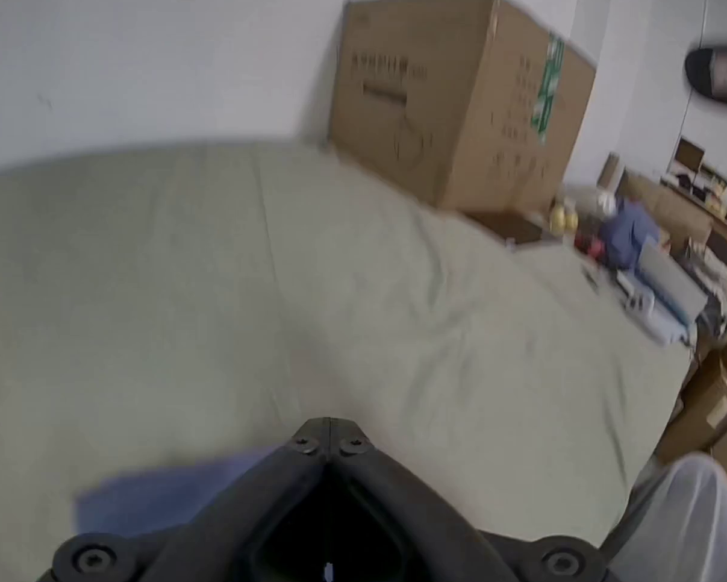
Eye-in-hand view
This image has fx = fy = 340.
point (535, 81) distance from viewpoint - 25.6 inches.
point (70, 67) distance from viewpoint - 21.8 inches.
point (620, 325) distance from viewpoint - 21.3 inches.
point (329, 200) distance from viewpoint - 26.5 inches.
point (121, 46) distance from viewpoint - 23.8 inches.
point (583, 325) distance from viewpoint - 20.2 inches.
